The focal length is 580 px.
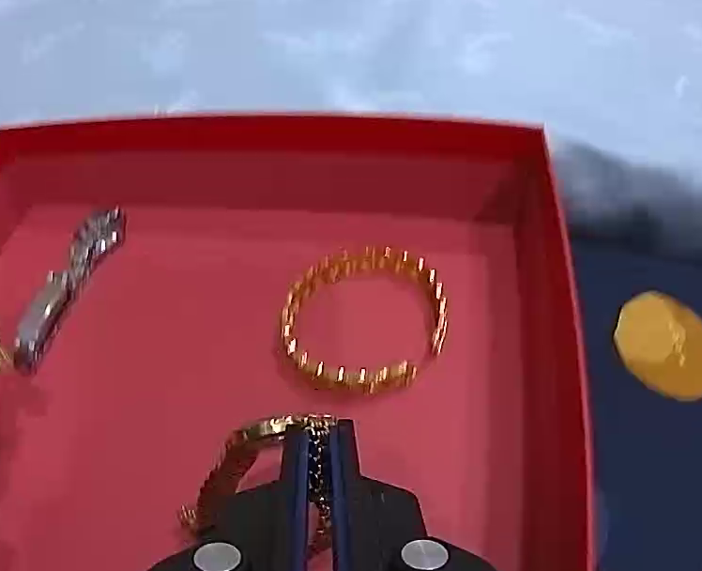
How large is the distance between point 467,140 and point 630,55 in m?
0.140

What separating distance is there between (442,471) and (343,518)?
8.1 centimetres

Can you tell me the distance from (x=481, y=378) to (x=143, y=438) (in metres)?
0.112

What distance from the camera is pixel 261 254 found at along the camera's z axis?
0.226 metres

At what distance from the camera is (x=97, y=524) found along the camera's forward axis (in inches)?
6.12

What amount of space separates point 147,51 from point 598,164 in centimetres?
23.3

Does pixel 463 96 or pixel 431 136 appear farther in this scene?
pixel 463 96

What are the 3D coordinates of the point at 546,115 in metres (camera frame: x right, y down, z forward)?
(0.081, -0.070, 0.225)

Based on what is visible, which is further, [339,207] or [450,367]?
[339,207]

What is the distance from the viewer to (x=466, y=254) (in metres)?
0.220

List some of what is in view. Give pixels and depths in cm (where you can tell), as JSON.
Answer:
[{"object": "red tray", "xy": [559, 252], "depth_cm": 15.8}, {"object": "silver watch", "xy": [62, 287], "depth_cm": 21.0}, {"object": "gold bangle", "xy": [364, 331]}, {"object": "gold chain bracelet", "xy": [221, 468]}]

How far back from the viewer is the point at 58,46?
30.4 centimetres

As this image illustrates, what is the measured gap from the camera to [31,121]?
24.9 centimetres

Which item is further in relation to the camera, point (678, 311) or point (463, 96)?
point (463, 96)

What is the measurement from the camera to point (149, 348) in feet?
0.656

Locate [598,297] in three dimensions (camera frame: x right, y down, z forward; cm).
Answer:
(9.3, 0.4, 20.5)

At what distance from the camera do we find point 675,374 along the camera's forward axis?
0.592 feet

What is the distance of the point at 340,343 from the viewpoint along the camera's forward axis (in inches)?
7.72
